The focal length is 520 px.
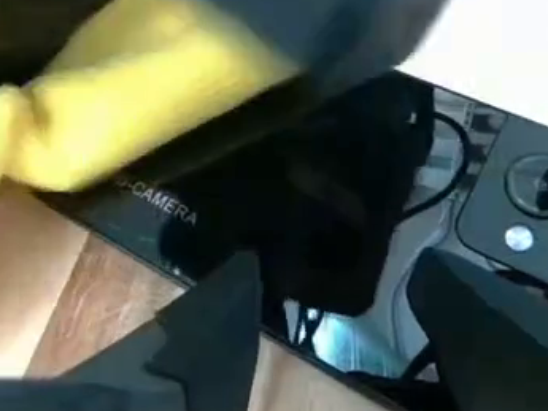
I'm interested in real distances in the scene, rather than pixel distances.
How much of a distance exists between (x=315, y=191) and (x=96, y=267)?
6.5cm

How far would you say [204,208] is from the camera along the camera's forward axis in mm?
131

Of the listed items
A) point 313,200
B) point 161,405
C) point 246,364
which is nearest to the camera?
point 161,405

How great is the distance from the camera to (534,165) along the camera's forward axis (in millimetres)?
116

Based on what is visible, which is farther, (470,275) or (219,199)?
(219,199)

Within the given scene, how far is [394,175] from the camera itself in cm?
12.2

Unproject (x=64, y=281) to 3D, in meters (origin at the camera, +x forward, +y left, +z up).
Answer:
(0.146, 0.058, -0.021)

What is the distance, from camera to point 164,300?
0.454 feet

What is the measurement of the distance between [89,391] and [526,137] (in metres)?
0.113

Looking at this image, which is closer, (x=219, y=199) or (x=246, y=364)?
(x=246, y=364)

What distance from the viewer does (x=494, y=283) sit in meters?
0.085

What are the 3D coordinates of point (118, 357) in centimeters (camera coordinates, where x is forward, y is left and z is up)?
(6.5, 1.9, -1.9)

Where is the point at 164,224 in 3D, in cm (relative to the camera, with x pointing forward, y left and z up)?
(13.2, 2.7, -0.5)

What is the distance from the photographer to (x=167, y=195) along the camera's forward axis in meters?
0.134

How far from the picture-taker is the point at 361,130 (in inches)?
5.01

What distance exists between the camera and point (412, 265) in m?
0.116

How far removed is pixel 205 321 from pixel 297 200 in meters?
0.057

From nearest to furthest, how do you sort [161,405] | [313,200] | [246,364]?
[161,405]
[246,364]
[313,200]

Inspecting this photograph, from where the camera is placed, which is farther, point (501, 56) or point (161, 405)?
point (501, 56)

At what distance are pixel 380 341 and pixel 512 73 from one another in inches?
3.00

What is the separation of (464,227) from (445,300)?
0.089 feet

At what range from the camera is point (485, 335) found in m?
0.079

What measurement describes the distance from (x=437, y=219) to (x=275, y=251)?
1.52 inches
